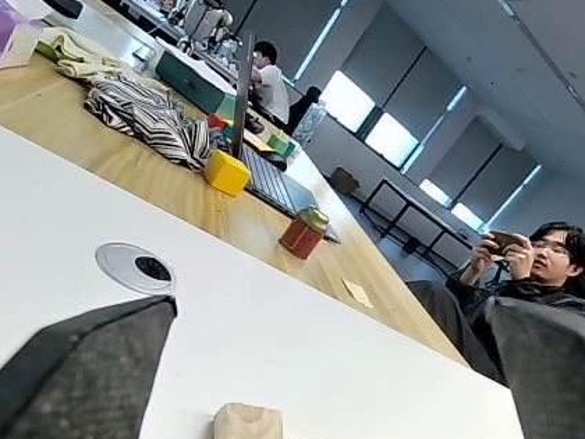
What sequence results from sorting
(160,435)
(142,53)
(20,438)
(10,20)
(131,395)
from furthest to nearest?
(142,53), (10,20), (160,435), (131,395), (20,438)

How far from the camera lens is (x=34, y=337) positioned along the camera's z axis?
0.065m

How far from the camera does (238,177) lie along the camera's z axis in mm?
599

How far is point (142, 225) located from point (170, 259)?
4.2 centimetres

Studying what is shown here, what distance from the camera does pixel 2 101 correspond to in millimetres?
427

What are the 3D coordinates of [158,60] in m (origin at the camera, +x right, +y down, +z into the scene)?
(-0.298, -0.351, 1.019)

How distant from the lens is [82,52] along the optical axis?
663mm

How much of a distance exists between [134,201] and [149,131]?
0.723ft

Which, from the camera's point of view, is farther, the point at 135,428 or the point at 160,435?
the point at 160,435

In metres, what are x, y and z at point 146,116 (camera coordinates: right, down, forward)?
(-0.192, -0.135, 0.597)

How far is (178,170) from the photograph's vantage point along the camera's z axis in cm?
56.0

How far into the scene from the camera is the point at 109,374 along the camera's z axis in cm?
7.0

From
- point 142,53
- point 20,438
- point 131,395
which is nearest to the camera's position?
point 20,438

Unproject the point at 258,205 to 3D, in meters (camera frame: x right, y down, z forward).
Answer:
(-0.050, -0.019, 0.640)

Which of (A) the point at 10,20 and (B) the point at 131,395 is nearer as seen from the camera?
(B) the point at 131,395

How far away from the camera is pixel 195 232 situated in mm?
400

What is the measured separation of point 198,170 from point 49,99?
0.182 meters

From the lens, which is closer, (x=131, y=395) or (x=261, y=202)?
(x=131, y=395)

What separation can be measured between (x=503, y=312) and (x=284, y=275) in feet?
1.228

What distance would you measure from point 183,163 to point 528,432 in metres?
0.561

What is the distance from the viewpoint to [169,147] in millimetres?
570

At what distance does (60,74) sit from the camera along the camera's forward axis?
0.591 metres

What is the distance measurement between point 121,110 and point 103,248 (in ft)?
1.061
